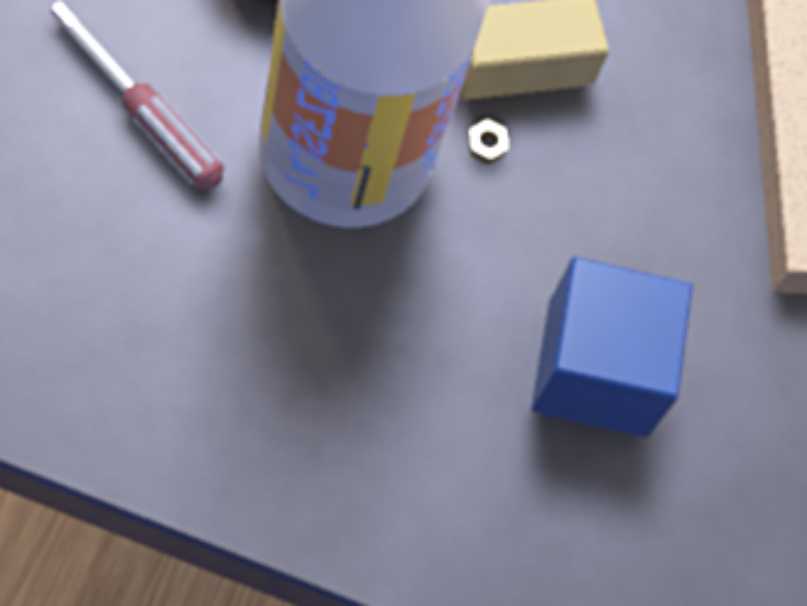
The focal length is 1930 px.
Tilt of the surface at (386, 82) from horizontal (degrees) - 90 degrees
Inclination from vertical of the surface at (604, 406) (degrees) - 0 degrees
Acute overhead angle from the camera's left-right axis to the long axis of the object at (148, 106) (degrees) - 48 degrees
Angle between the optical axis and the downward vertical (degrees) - 24 degrees
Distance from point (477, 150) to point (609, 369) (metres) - 0.109 meters
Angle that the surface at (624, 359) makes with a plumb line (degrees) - 90 degrees
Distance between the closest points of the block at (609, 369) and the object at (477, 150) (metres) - 0.057 meters
